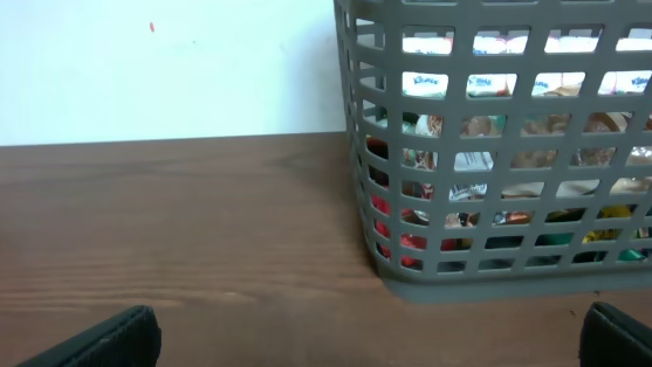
<question>For point (310,244) and point (386,29), whose distance to the camera is larger?</question>
<answer>Point (310,244)</answer>
<question>Does point (171,63) sit beyond the 1 metre mark from the camera? Yes or no?</question>
<answer>No</answer>
<question>Find the distance between point (514,156) and the camera. Round it.</question>
<answer>0.22 metres</answer>
<question>Depth estimate for point (599,48), please. Round it.</question>
<answer>0.18 metres</answer>
<question>Determine the distance from point (191,103) to point (599,48). Round it.</question>
<answer>0.54 metres</answer>
<question>What is the depth value of point (191,103)? Round it.</question>
<answer>0.60 metres</answer>
<question>Distance from point (171,63) to point (432,73)? Round it.</question>
<answer>0.49 metres</answer>
<question>distance from camera to point (432,73)? Round it.</question>
<answer>0.19 metres</answer>
